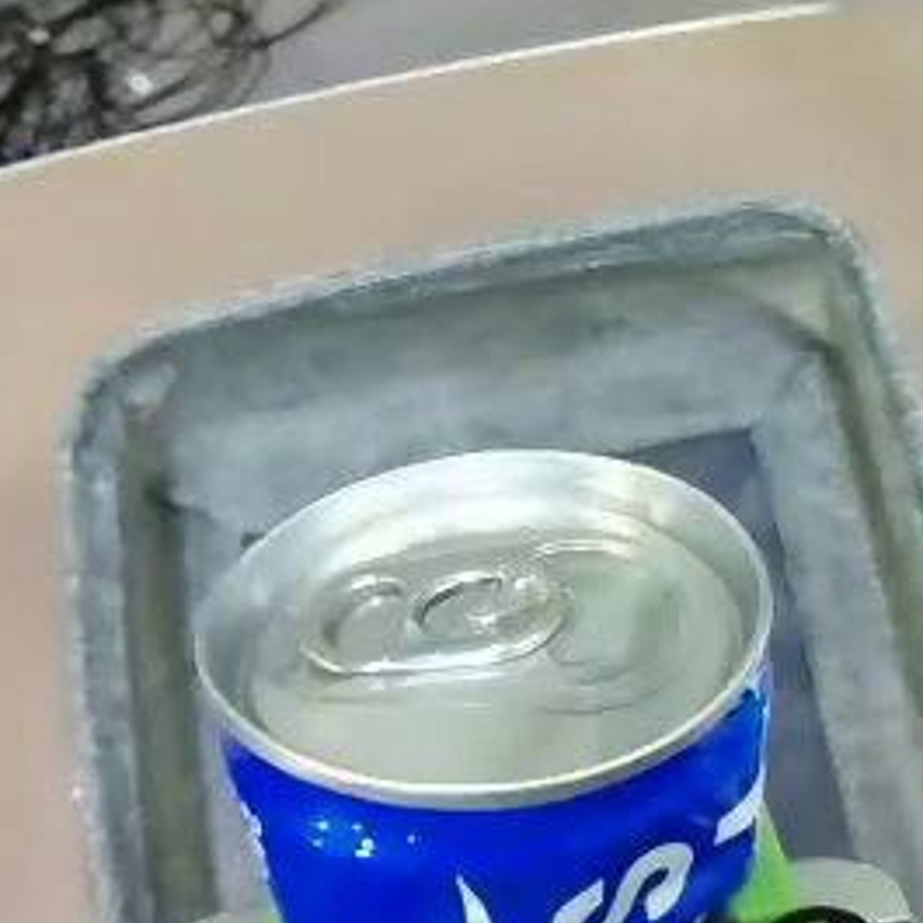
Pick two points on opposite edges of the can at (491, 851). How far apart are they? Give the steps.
Actual size: about 4.4 cm
Opposite edges: (262, 851), (754, 851)
Size in pixels = 754 - 262 = 492 px
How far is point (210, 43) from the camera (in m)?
1.54
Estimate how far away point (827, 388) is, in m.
0.37
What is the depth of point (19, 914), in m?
0.37
